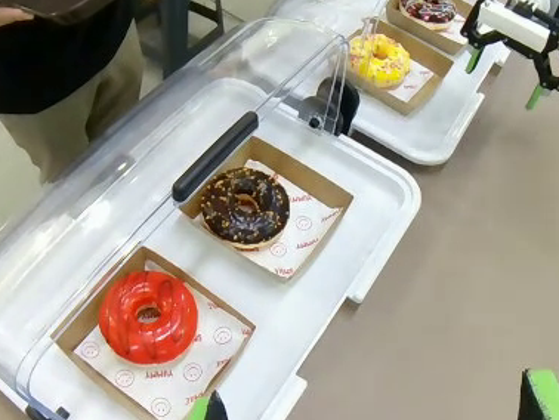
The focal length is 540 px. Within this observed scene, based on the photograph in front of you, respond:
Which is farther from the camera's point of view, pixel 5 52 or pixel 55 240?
pixel 5 52

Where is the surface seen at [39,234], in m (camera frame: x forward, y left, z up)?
(0.365, 0.175, -0.016)

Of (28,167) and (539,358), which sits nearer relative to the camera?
(539,358)

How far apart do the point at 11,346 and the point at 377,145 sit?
49.0 cm

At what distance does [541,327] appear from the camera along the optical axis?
55.0cm

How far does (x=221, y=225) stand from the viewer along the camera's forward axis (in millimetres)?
541

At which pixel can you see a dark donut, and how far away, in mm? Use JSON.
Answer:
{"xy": [429, 8], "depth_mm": 793}

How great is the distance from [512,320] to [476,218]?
0.443 ft

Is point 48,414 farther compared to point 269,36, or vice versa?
point 269,36

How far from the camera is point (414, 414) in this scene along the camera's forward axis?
483 millimetres

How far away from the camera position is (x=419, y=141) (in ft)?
2.186

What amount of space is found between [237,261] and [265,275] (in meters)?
0.033

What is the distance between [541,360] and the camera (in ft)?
1.730

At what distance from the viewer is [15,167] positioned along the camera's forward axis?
164.6 centimetres

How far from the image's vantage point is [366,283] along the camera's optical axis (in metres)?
0.528

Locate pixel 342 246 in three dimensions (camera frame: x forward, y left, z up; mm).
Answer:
(571, -67, -39)

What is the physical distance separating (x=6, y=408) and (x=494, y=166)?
64.4 centimetres

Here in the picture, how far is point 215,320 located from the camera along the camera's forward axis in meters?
0.509
